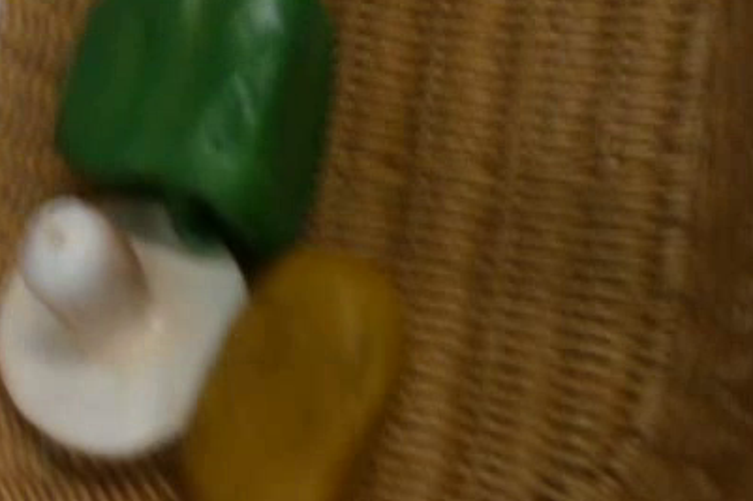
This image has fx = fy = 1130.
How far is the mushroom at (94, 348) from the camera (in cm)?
32.2
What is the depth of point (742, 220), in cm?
31.0
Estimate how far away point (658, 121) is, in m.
0.332
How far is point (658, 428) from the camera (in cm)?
32.0
